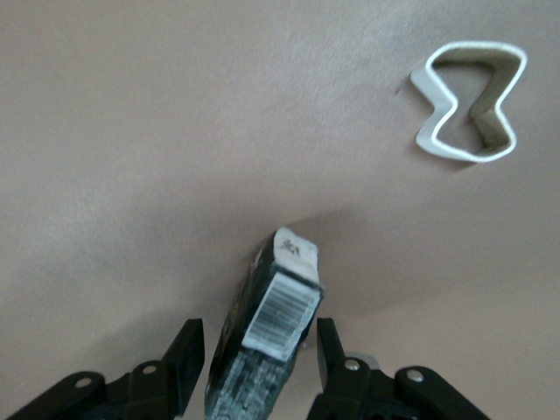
Input: Depth estimate for the spot at 80,301, please. Tell me briefly.
Output: About 179 millimeters from the camera.
Input: Depth estimate for the spot at 341,234, please. Tell me briefly.
Output: About 170 millimeters from the camera.
Input: Depth estimate for the black packet near 262,343, please. Tell me briefly.
Output: About 129 millimeters from the camera.
Input: Depth estimate for the spot at 283,346, please. Tell me briefly.
Output: About 129 millimeters from the camera.
Input: Depth estimate for the spot at 337,26, please. Tell me briefly.
Output: About 153 millimeters from the camera.
